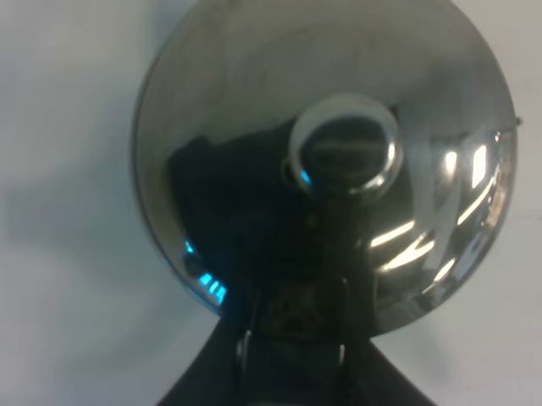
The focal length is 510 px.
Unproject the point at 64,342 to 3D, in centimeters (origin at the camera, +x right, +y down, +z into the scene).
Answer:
(-8.1, 5.2, 19.9)

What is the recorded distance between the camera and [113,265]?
0.646 feet

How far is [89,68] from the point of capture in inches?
7.67

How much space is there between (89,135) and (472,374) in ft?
0.551

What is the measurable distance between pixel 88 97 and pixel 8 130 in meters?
0.033

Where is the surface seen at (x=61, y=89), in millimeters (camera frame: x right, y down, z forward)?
(-81, -44, 196)

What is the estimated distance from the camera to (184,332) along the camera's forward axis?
0.643 feet

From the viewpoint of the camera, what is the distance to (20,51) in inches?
7.73

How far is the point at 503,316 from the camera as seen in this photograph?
7.42 inches

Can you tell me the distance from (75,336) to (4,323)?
0.029m

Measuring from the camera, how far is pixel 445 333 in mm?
190

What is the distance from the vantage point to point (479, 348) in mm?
189

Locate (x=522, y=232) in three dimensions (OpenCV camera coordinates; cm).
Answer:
(8.9, 0.9, 18.7)

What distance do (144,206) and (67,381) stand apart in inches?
2.98

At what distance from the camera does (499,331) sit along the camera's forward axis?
0.189 metres

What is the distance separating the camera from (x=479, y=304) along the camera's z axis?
18.9 centimetres

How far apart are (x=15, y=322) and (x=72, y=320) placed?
0.074ft
